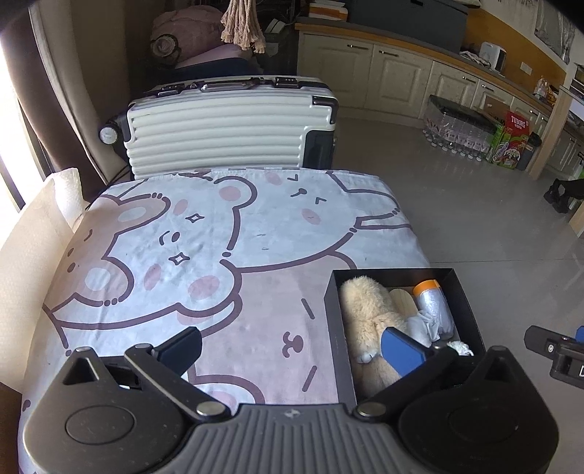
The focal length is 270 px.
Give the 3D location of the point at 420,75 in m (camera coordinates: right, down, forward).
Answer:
(0.694, -1.025, 1.071)

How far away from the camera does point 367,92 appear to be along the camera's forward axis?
1.182 metres

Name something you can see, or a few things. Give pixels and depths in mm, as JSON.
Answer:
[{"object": "cream ribbed suitcase", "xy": [230, 128], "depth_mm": 515}, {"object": "bear-print bed cover", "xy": [219, 237], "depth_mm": 466}, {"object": "box", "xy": [394, 272], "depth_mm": 362}, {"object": "plush toy", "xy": [365, 310], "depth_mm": 312}]

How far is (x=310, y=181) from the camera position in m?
0.576

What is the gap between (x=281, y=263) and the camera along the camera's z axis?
435 millimetres

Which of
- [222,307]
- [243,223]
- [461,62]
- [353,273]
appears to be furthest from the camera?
[461,62]

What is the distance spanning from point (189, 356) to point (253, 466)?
0.085 metres

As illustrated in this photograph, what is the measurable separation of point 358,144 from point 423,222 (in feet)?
1.716

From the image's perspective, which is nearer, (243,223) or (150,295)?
(150,295)

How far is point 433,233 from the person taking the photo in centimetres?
77.5

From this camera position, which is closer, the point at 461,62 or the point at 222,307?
the point at 222,307

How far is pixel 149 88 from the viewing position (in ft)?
2.034

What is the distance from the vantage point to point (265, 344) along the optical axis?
35.1 cm

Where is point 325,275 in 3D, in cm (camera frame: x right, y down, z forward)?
(5.4, 1.5, 42.6)

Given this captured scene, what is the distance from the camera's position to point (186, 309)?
37.5cm

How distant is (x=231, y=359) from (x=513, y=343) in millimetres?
728

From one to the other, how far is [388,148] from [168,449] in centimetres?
131.6

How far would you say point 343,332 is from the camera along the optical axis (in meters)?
0.296
